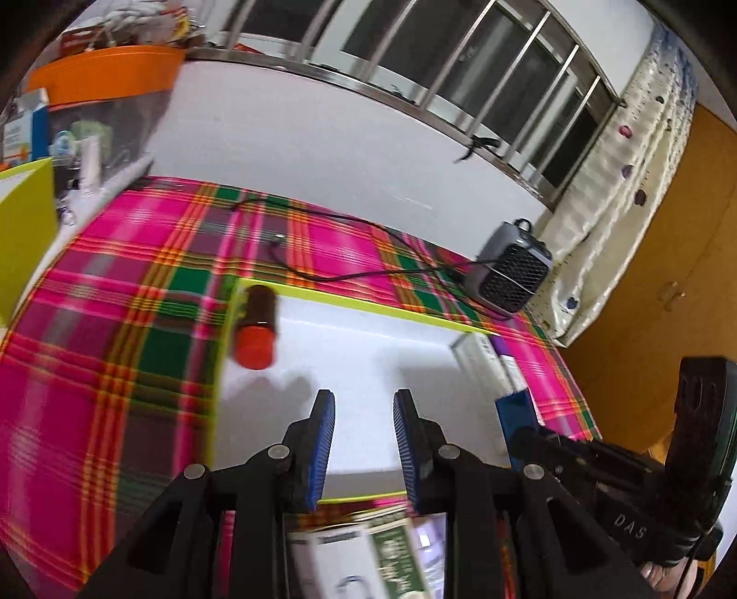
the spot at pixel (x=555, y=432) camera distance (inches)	6
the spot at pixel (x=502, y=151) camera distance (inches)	24
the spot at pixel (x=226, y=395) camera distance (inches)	6
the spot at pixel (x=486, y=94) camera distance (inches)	20
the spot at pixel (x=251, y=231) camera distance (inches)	12
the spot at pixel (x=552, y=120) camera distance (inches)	22
